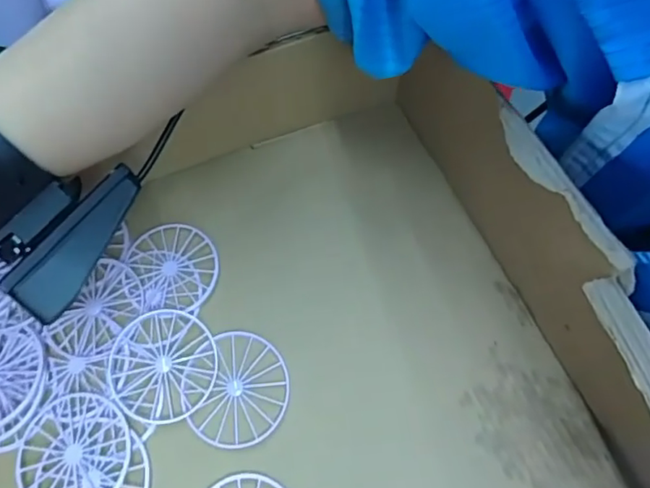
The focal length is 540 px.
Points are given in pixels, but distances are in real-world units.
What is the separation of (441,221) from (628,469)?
133 millimetres

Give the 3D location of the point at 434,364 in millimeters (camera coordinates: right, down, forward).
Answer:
(52, 57, 286)

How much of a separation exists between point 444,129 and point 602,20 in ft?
0.38

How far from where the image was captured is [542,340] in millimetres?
280

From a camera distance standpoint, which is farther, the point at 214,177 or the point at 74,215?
the point at 214,177

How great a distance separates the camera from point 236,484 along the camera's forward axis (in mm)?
250

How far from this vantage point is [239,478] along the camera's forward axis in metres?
0.25

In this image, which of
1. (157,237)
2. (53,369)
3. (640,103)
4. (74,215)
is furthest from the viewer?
(157,237)

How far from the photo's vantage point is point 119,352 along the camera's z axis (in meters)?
0.26

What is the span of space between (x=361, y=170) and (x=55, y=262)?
6.76 inches

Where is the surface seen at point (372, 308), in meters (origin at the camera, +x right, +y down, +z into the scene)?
(0.023, 0.032, 0.297)

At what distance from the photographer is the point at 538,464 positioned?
10.30 inches

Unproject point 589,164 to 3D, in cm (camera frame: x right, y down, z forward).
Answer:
(12.2, -4.0, 26.5)

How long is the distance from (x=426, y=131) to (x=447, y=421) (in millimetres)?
146

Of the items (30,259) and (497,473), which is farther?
(497,473)

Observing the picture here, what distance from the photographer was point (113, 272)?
0.28 meters

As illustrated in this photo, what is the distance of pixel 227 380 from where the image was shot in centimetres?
26.7

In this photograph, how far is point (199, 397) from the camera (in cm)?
26.2

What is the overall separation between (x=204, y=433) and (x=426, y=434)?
103 millimetres

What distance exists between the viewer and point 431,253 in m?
0.30

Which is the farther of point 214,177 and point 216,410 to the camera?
point 214,177

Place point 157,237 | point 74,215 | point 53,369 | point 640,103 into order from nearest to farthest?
point 640,103 → point 74,215 → point 53,369 → point 157,237

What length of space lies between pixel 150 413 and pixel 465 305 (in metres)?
0.16
